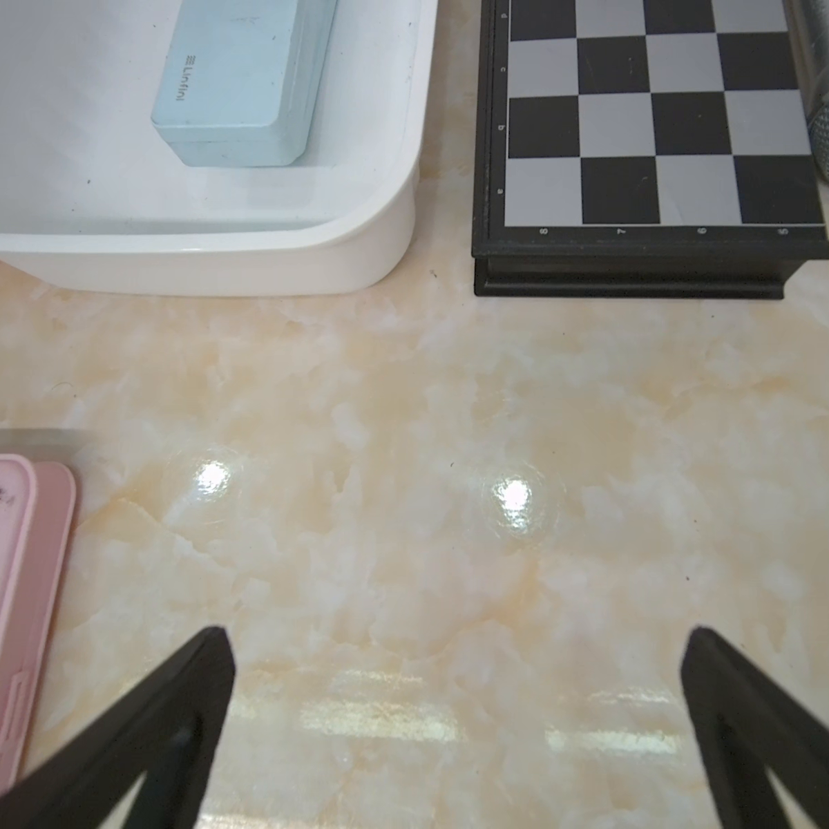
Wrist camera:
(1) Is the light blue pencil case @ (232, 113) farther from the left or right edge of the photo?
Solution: right
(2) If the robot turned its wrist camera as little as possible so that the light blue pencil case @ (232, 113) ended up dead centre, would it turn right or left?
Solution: left
